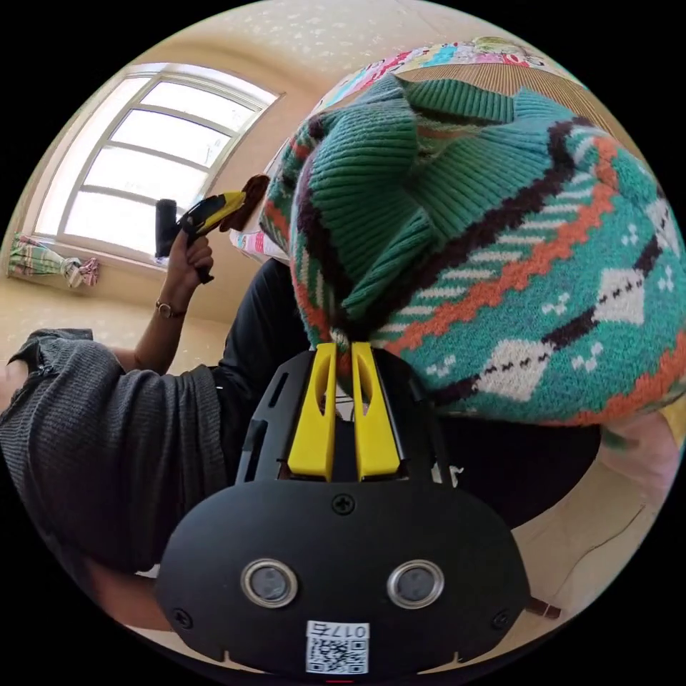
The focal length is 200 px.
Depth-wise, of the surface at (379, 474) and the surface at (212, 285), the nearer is the surface at (379, 474).
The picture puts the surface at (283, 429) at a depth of 7.1cm.
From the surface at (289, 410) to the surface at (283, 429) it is 0.9cm.
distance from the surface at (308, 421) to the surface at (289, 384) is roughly 2.2cm
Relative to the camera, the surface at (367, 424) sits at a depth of 7.3cm.
